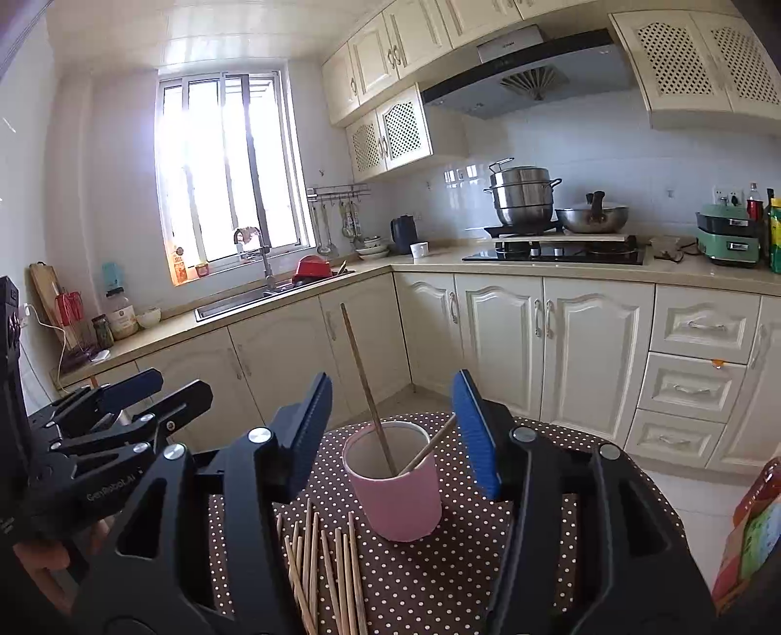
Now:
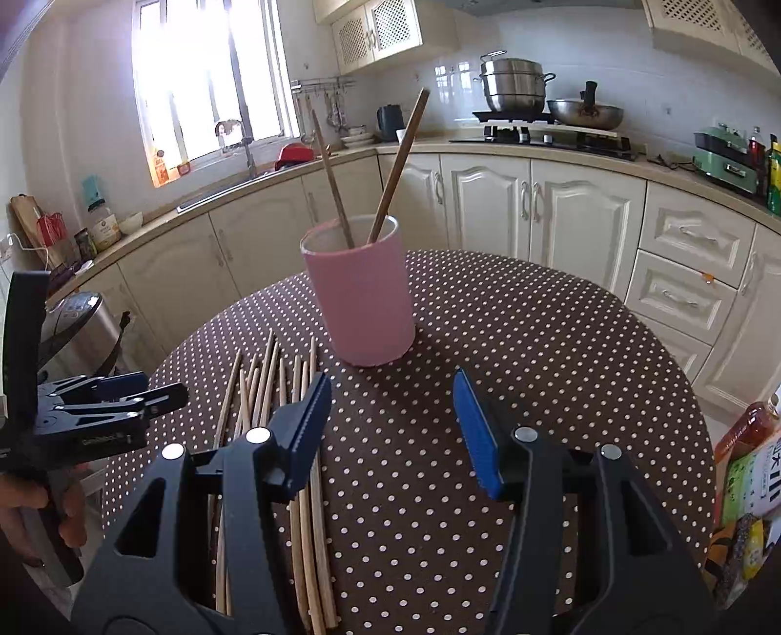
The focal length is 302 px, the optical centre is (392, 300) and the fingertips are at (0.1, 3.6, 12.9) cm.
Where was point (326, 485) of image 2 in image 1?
[372, 634]
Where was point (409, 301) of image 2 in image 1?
[436, 478]
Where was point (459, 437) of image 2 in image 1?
[478, 599]
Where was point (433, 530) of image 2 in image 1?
out of view
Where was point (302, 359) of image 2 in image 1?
[342, 531]
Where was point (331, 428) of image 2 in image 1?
[373, 593]
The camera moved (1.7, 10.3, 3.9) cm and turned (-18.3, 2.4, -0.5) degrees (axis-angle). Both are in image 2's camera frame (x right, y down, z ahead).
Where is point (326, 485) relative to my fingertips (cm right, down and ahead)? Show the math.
Match in image 1: (372, 634)
Lens distortion: large, but it has little effect on this depth
With the camera's turn undone = (372, 634) rotated by (18.3, -2.4, 0.5) degrees = (363, 472)
Parallax in x = 363 - 326 = 37 px
Pixels from centre = 363 - 392 = -29 px
Depth = (focal length * move right - pixels from centre * move ahead) / parallax = (302 * 1.7 - (-29) * 3.9) / 37 = (513.4 - (-113.1)) / 37 = 626.5 / 37 = 16.9 cm
Right of the camera: about -4.4 cm
Down from the camera: about 12.3 cm
Offset = (right, down, depth) - fingertips = (-4.4, 12.3, 16.9) - (0.1, 3.6, 12.9) = (-4.5, 8.7, 4.0) cm
Between the fingers? no
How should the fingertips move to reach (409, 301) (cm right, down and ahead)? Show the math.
Match in image 1: (436, 478)
Lens distortion: too large to triangulate
Estimated depth: about 25.8 cm
Right of the camera = (x - centre x) * depth / focal length = (409 - 392) * 25.8 / 302 = 1.5 cm
Down from the camera = (y - centre y) * depth / focal length = (301 - 300) * 25.8 / 302 = 0.1 cm
Offset = (right, down, depth) - fingertips = (1.5, 0.1, 25.8) - (0.1, 3.6, 12.9) = (1.4, -3.5, 12.9) cm
Between the fingers? no
